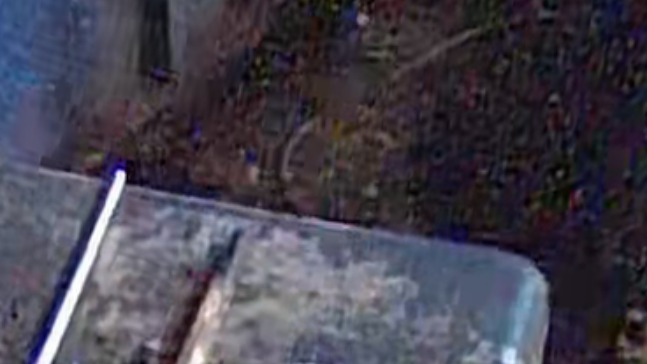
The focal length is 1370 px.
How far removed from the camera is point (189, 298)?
0.74 meters

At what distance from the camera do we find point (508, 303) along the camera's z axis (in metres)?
0.71

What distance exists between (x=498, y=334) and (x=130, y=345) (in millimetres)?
192

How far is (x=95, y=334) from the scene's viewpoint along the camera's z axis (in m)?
0.75

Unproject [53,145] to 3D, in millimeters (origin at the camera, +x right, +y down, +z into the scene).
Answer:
(-153, -21, 768)

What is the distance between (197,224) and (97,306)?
0.247 ft

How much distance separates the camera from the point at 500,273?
2.388ft

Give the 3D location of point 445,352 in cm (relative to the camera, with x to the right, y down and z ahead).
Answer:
(6.2, 8.7, 70.0)

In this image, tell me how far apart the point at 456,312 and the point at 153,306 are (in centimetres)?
16.3

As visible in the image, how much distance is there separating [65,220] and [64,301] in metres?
0.05

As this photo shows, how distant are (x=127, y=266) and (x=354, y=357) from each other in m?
0.15

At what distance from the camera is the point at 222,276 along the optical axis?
0.74 meters

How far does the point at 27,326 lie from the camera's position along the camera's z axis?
0.74 meters

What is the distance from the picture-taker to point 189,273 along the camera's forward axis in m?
0.75

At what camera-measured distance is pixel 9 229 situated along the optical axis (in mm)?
780

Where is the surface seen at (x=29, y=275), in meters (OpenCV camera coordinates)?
(-0.167, 0.053, 0.765)

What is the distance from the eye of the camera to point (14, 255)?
2.529 ft

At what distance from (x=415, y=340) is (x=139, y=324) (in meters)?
0.15
